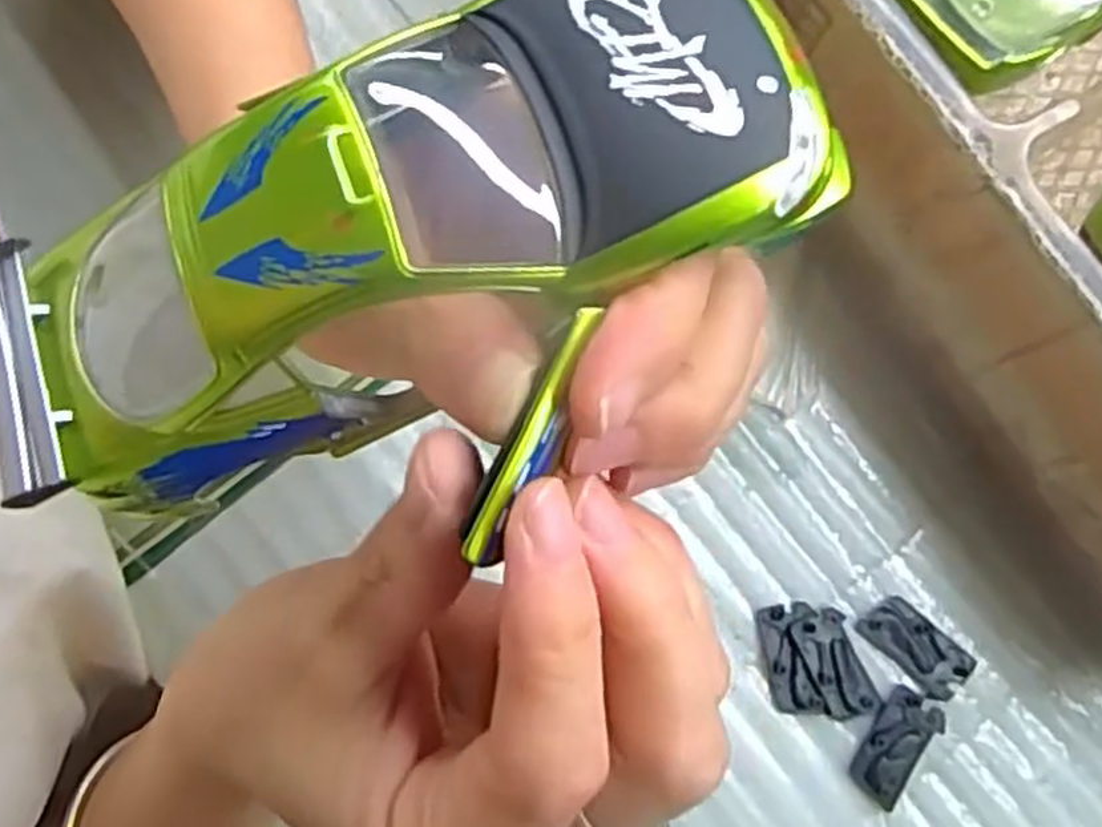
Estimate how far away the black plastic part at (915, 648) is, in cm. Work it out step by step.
Edge pixels: (876, 604), (962, 683)
Actual size ≈ 3.6 cm
Size in pixels = √((962 − 876)² + (683 − 604)²) = 117 px
Focal length ≈ 940 px
Depth = focal length × actual size / size in pixels = 940 × 3.6 / 117 = 28.9 cm
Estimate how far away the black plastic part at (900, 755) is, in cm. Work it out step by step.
Edge pixels: (922, 696), (860, 788)
Actual size ≈ 3.4 cm
Size in pixels = √((922 − 860)² + (788 − 696)²) = 111 px
Depth = focal length × actual size / size in pixels = 940 × 3.4 / 111 = 28.8 cm
